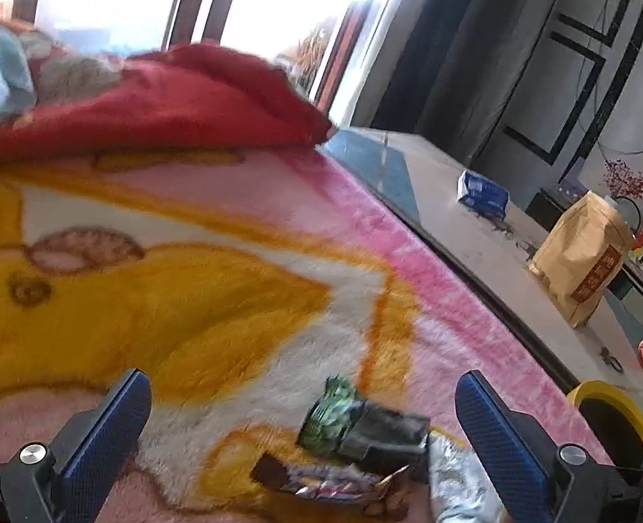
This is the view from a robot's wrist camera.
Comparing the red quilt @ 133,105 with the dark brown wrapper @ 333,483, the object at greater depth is the red quilt.
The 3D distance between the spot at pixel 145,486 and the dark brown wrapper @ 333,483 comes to 8.4 cm.
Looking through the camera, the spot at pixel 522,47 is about 167.8 cm away.
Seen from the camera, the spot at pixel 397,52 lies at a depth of 159.9 cm.
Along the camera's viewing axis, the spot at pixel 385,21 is 149.7 cm out.
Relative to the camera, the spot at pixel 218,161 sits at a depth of 37.8 cm.
